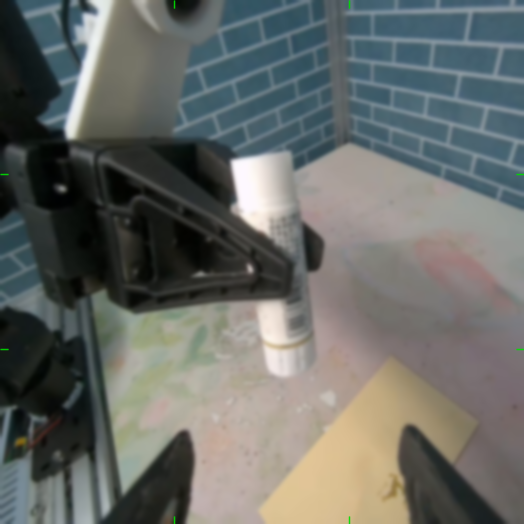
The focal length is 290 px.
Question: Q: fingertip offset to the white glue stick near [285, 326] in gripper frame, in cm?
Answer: Left by 0 centimeters, up by 2 centimeters and forward by 4 centimeters

